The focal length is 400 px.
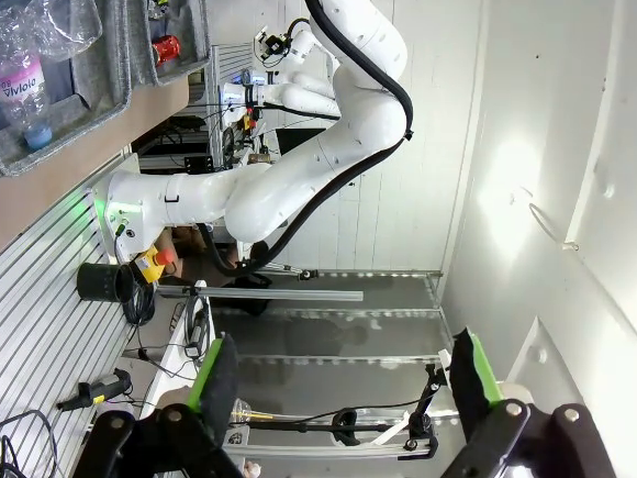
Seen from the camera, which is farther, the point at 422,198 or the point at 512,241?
the point at 422,198

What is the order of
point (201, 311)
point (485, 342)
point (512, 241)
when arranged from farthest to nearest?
point (485, 342) > point (512, 241) > point (201, 311)

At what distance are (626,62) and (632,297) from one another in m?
1.102

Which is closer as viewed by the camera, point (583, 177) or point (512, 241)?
point (583, 177)

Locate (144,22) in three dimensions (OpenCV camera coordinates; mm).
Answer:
(-267, -331, 507)

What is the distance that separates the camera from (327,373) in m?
3.167

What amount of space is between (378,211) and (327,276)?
0.901m

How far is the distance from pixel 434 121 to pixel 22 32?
347.5cm

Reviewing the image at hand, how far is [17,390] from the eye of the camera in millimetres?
485

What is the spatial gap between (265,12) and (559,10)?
2303mm

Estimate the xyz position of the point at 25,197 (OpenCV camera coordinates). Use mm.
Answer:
(-346, -50, 379)

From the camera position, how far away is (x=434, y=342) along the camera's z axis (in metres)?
3.437

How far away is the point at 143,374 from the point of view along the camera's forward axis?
881mm

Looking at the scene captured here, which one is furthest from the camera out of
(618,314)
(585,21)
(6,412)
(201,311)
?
(585,21)

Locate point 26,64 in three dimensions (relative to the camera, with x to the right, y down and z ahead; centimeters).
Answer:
(-28.6, -17.1, 28.7)

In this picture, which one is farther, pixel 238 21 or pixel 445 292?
pixel 445 292

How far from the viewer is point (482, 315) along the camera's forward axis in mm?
3037

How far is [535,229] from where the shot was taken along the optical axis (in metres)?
2.325

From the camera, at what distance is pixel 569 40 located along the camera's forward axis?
180.9 centimetres

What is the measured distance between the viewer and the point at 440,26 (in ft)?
9.751

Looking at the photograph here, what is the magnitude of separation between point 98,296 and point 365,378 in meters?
2.729

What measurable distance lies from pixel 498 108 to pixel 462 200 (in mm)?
1052

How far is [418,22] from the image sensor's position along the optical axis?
297.1cm
